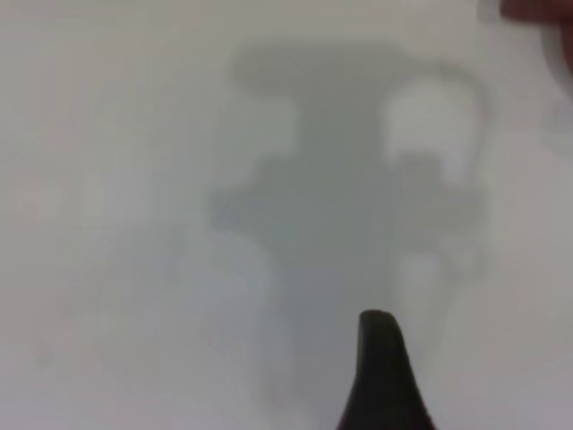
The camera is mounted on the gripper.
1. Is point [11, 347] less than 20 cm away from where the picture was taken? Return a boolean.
False
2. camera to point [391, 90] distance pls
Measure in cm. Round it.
32 cm.
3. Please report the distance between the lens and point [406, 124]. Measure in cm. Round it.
33 cm.
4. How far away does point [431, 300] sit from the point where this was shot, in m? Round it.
0.35 m.
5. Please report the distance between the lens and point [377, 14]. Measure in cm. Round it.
32 cm.
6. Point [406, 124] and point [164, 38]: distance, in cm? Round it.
15 cm.
